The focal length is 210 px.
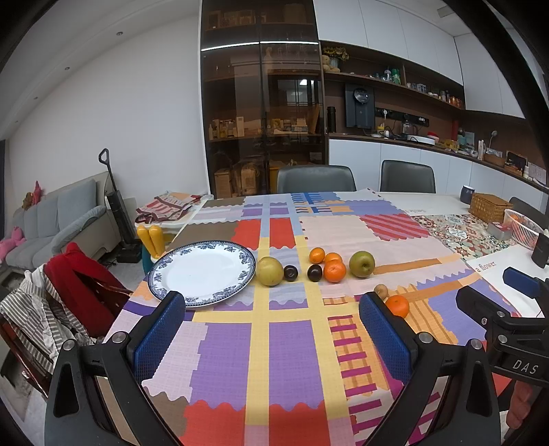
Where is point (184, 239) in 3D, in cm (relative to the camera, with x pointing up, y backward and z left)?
(-1.7, -53.3, 23.4)

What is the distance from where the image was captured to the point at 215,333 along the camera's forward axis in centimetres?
26.8

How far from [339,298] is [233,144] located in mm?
1383

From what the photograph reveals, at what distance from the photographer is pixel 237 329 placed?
0.275m

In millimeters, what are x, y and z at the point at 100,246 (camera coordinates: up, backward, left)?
(-127, -1514, 1632)

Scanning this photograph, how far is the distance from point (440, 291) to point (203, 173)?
70.71 inches

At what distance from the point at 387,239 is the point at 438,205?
0.513 m

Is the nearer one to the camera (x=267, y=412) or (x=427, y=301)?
(x=267, y=412)

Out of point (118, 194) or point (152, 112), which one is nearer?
point (152, 112)

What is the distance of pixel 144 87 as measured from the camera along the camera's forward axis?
1299 millimetres

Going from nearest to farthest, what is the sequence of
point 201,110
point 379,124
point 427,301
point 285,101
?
point 427,301 → point 201,110 → point 285,101 → point 379,124

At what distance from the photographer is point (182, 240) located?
1.736 feet

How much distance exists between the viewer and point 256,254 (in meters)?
0.455

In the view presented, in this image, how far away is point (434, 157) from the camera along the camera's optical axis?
1.244 meters

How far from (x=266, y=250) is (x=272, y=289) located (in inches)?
5.19

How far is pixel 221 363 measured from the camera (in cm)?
22.5

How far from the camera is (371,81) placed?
1.226 m

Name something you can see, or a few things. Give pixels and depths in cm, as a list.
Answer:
- green apple (361, 263): 34.3 cm
- yellow pear (269, 271): 34.2 cm
- patchwork tablecloth (285, 350): 24.1 cm
